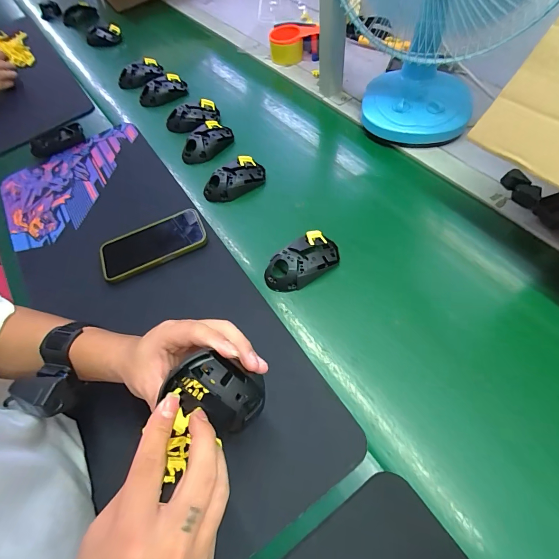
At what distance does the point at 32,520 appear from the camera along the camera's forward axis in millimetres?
254

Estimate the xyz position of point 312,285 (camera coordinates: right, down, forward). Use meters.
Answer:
(0.063, 0.012, 0.620)

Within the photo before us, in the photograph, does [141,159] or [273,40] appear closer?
[141,159]

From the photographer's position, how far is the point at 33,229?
1.869 ft

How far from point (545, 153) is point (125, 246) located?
1.905 feet

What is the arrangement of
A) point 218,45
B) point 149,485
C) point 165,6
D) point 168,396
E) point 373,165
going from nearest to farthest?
point 149,485 < point 168,396 < point 373,165 < point 218,45 < point 165,6

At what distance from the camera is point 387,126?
1.924ft

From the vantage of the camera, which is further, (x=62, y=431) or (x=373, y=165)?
(x=373, y=165)

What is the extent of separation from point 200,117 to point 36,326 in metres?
0.52

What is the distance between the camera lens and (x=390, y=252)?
1.846 ft

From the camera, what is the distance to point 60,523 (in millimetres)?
276

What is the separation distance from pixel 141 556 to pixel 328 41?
75.7 centimetres

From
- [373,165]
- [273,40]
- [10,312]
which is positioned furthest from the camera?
[273,40]

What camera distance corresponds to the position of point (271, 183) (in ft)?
2.30

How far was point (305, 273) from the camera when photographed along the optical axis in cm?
45.5

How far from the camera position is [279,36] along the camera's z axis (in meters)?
0.79

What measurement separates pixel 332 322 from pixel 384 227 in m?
0.20

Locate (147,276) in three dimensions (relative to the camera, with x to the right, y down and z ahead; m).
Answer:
(-0.209, -0.005, 0.507)

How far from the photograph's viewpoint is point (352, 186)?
1.998ft

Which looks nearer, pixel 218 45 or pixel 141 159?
pixel 141 159

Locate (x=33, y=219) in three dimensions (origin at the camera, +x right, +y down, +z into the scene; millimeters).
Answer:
(-448, -109, 582)

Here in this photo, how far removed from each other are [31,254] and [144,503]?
535 mm
